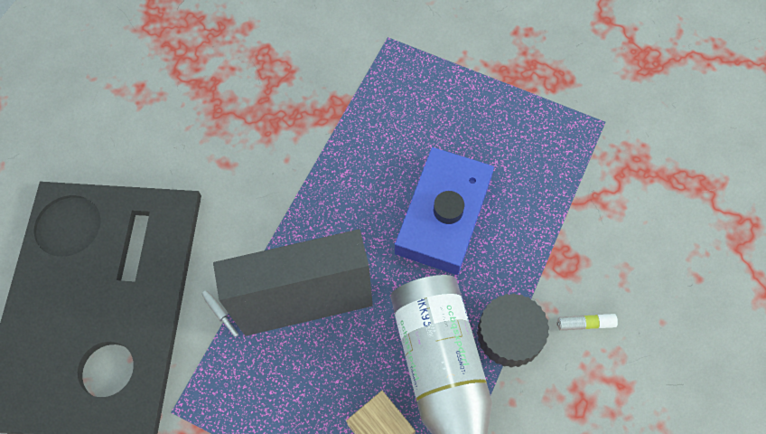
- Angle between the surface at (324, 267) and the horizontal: 0°
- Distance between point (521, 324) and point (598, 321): 63 millimetres
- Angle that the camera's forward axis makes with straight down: 23°
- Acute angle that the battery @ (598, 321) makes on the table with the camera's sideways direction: 3°
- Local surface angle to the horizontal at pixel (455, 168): 0°
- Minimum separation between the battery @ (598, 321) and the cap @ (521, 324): 11 millimetres
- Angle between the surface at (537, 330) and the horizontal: 0°
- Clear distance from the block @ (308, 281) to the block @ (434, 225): 29 millimetres
